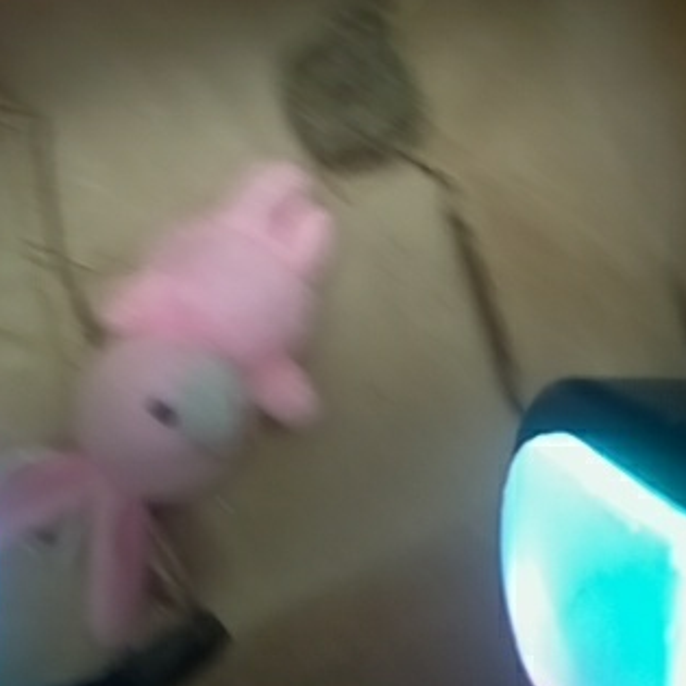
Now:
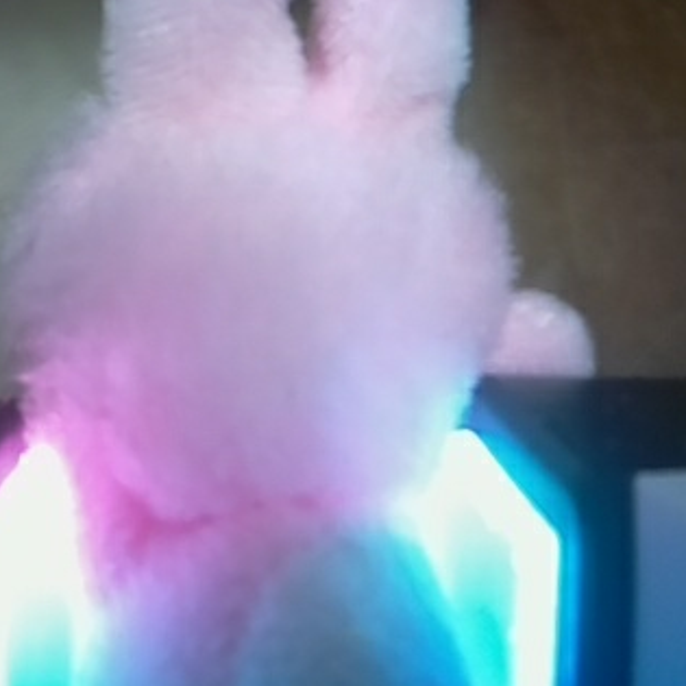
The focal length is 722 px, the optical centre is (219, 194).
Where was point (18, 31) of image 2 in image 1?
[167, 71]
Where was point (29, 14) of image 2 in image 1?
[174, 52]
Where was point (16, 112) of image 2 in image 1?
[180, 148]
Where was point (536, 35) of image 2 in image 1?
out of view
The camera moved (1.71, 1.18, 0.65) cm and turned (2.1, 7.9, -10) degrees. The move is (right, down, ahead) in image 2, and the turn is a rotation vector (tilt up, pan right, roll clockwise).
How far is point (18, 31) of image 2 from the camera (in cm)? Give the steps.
Same point in image 1: (167, 71)
Lens distortion: small
Corrected for the turn = (167, 71) rotated by (-2.1, -7.9, 10) degrees = (87, 80)
Shift in x = 87 - 18 = 69 px
Pixels from centre = 87 - 219 = -132 px
Depth = (focal length · move right - pixels from centre · move ahead) / shift = (722 · 1.71 - (-132) · 0.65) / 69 = (1234.62 - (-85.8)) / 69 = 1320.42 / 69 = 19.1 cm
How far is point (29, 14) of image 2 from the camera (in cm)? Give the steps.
Same point in image 1: (174, 52)
Lens distortion: small
Corrected for the turn = (174, 52) rotated by (-2.1, -7.9, 10) degrees = (97, 63)
Shift in x = 97 - 29 = 68 px
Pixels from centre = 97 - 219 = -122 px
Depth = (focal length · move right - pixels from centre · move ahead) / shift = (722 · 1.71 - (-122) · 0.65) / 68 = (1234.62 - (-79.3)) / 68 = 1313.92 / 68 = 19.3 cm
